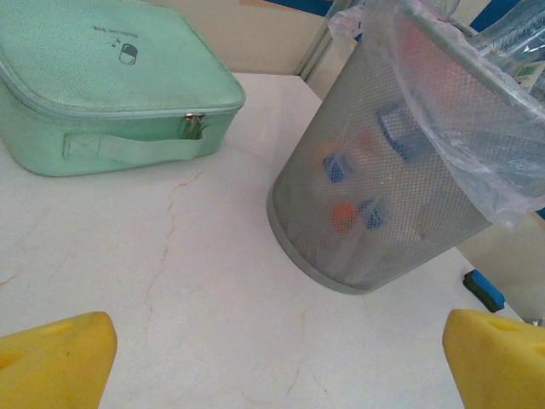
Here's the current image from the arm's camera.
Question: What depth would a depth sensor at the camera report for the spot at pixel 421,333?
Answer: 0.444 meters

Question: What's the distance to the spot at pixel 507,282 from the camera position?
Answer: 0.657 meters

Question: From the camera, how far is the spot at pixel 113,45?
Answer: 0.371 meters

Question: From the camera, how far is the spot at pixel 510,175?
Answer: 0.255 meters

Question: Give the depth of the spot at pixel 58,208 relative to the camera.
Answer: 0.317 meters

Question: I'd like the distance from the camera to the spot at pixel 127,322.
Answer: 0.284 meters

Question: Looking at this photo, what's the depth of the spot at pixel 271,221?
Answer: 0.441 meters

